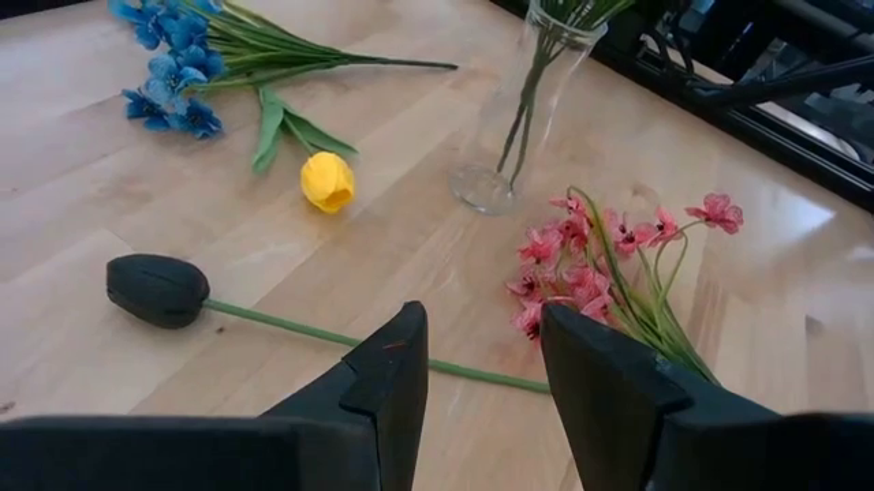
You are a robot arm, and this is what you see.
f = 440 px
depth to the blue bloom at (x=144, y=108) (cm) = 30.0
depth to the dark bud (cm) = 20.7
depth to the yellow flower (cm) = 27.4
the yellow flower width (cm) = 3.7
